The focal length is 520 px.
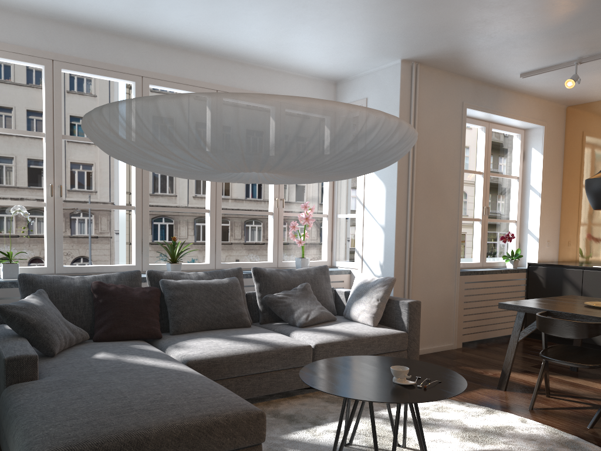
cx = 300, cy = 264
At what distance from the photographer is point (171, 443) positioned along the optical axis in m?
2.06

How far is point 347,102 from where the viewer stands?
539 cm

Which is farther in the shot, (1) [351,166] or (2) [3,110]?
(2) [3,110]

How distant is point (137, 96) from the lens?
4.36 meters

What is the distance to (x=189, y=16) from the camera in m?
3.88

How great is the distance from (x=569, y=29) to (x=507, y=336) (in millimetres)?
3486

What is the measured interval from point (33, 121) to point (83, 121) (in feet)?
193

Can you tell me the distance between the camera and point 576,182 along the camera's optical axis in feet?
20.6

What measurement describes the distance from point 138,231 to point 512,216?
24887 mm

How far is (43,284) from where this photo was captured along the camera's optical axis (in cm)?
348

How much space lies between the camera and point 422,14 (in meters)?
3.77

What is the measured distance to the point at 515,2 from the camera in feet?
11.6

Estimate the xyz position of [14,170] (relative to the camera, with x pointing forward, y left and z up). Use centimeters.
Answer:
(5257, 2898, 951)

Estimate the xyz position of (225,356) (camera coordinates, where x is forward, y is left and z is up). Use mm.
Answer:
(3303, 480, -586)

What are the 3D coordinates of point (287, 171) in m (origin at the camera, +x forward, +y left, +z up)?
(2.12, 0.05, 0.38)

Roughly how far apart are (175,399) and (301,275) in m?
2.45

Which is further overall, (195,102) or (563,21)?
(563,21)

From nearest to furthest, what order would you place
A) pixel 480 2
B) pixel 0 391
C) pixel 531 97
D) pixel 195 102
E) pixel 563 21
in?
1. pixel 195 102
2. pixel 0 391
3. pixel 480 2
4. pixel 563 21
5. pixel 531 97

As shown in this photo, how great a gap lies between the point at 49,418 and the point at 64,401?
192 millimetres

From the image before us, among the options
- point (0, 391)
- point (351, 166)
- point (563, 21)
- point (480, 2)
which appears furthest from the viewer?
point (563, 21)

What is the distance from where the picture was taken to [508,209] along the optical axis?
50.3m

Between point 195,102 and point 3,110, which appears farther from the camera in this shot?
point 3,110

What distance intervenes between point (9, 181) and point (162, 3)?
5691 centimetres
